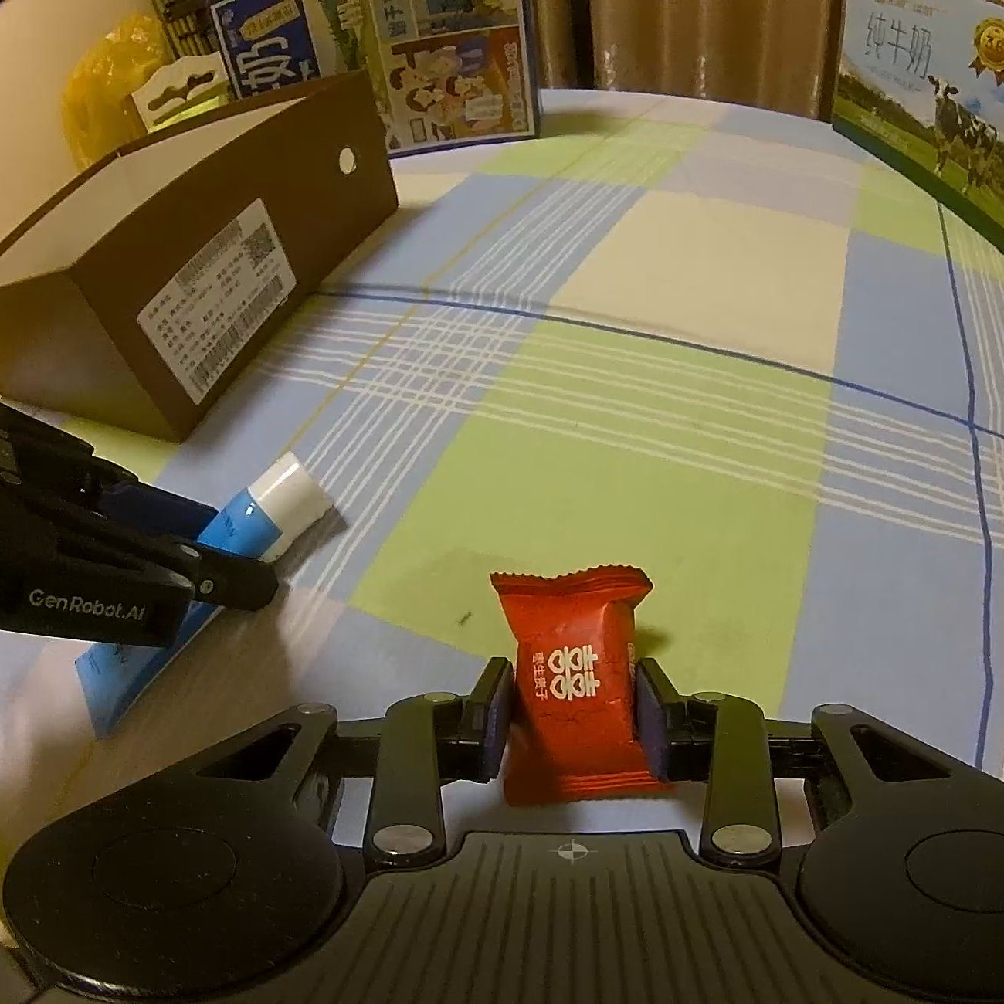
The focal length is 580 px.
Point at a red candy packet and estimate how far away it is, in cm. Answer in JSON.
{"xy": [574, 747], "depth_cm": 12.8}
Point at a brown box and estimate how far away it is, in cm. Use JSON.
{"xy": [124, 304], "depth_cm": 18.6}
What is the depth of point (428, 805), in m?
0.065
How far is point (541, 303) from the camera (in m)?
0.287
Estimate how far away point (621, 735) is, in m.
0.126
